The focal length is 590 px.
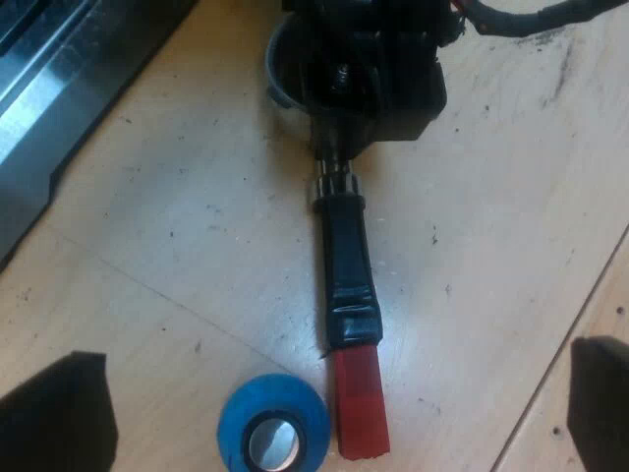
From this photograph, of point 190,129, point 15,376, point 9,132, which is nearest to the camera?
point 9,132

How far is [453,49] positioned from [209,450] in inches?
9.58

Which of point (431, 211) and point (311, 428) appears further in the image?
point (431, 211)

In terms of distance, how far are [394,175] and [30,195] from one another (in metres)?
0.173

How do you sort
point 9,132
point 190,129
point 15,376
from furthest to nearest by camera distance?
point 190,129 → point 15,376 → point 9,132

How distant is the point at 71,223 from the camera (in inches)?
11.45

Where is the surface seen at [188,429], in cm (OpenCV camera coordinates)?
(-6.2, 8.2, 27.6)

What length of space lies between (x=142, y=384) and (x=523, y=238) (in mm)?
203

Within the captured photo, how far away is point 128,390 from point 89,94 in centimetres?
13.5

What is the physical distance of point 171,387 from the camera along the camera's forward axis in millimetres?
279

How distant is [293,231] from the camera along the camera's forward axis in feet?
0.984

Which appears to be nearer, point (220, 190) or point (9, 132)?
point (9, 132)

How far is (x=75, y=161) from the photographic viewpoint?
297 mm

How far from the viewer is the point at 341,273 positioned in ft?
0.895

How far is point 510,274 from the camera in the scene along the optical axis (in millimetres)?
306

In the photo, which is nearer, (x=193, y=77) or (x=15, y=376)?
(x=15, y=376)

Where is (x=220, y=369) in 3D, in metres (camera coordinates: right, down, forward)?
(-0.048, 0.056, 0.283)

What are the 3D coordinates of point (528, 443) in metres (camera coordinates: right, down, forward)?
(0.099, 0.093, 0.288)

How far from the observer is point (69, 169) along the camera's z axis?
296mm

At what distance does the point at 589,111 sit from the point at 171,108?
0.737 ft

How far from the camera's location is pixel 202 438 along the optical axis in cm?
27.6

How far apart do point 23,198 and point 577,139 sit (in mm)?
278

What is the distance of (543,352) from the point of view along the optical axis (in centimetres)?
29.8
